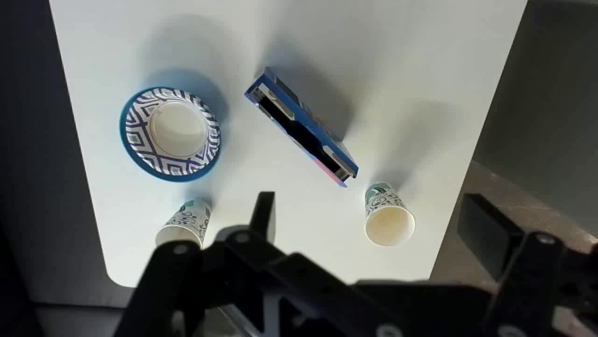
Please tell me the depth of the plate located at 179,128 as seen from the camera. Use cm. I'd say 61.0cm.
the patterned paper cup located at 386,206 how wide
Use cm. It measures about 8.1cm.
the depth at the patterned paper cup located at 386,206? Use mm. Approximately 608mm.
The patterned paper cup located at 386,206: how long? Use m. I'd guess 0.120m.
